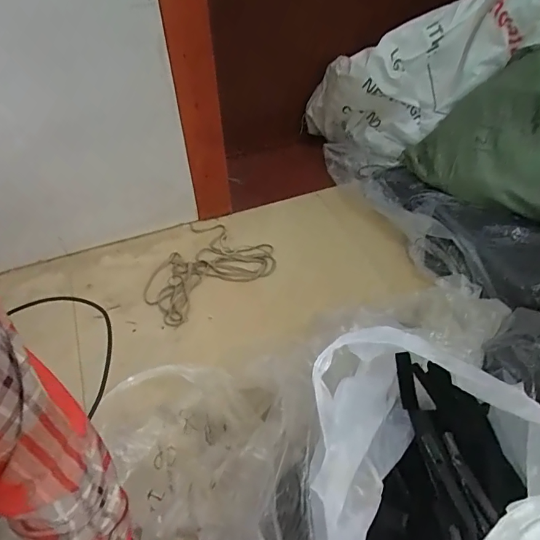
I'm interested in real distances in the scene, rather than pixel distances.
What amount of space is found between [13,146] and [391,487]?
87.4 centimetres

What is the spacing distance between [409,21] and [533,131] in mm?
399

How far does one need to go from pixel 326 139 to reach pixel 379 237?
34.4 cm

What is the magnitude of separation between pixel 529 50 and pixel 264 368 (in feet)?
3.27

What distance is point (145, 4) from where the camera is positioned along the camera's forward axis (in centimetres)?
70.9

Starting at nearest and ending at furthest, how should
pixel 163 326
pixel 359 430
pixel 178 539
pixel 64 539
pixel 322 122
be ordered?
pixel 64 539 → pixel 359 430 → pixel 178 539 → pixel 163 326 → pixel 322 122

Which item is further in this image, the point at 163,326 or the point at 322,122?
the point at 322,122

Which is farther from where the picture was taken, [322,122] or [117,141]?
[322,122]

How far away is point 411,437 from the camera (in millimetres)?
422

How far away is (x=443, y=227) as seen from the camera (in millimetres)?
838

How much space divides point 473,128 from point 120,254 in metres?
0.81

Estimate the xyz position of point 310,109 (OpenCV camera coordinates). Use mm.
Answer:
(103, -409, 1092)

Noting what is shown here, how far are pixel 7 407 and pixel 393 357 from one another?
345 mm

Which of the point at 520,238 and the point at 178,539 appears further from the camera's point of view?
the point at 520,238

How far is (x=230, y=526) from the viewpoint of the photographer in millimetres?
410

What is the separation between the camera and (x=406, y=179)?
3.233ft

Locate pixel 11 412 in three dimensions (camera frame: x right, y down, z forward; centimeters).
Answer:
(-14.7, 8.1, 24.4)

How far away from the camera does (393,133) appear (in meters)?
1.08

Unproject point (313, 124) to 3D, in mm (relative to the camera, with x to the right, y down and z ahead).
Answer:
(114, -382, 1121)

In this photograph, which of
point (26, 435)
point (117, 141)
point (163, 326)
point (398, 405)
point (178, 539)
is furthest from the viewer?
point (117, 141)

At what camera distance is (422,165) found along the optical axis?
96.2 cm

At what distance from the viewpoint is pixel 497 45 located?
0.94 meters

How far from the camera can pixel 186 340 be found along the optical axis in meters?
0.77
